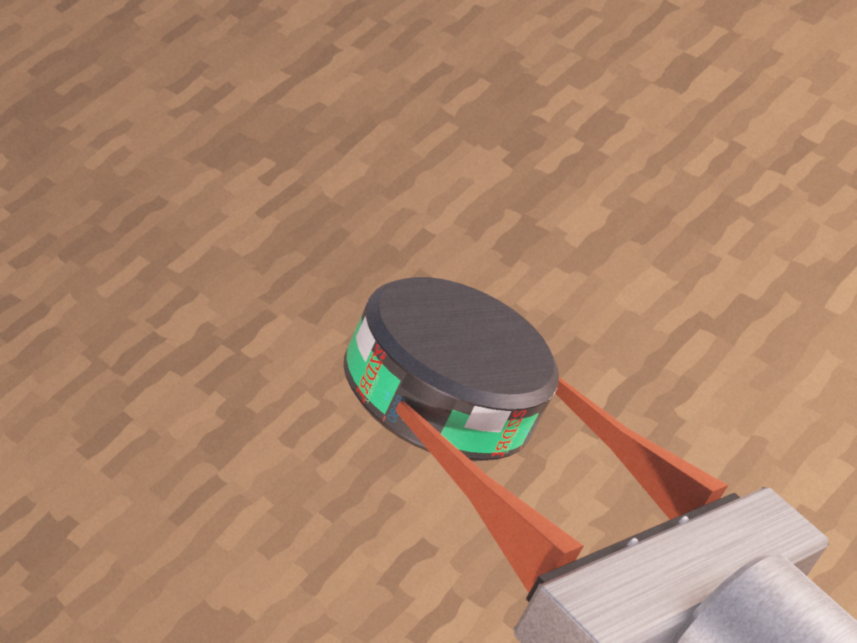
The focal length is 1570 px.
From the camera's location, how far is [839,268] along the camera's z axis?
2.275 m

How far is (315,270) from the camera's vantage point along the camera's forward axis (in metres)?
2.389

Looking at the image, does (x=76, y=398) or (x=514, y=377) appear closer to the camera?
(x=514, y=377)

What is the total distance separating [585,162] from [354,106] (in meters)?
0.415

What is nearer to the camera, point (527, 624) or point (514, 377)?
point (527, 624)

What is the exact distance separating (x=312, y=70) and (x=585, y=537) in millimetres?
1060

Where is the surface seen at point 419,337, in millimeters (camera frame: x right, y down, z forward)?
(-3, 6, 620)

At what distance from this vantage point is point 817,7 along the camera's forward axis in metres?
2.660

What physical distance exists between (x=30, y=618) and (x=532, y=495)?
676mm

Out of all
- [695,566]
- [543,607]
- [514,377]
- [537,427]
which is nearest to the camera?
[543,607]

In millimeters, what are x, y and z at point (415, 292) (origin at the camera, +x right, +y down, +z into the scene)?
(-5, -12, 648)

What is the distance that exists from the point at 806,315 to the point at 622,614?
5.772 ft

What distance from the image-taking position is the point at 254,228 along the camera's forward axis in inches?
96.96

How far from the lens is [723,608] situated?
0.543 meters

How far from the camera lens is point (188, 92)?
2698mm

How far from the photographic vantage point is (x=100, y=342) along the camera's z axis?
2.342 m

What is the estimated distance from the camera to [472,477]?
1.909 feet
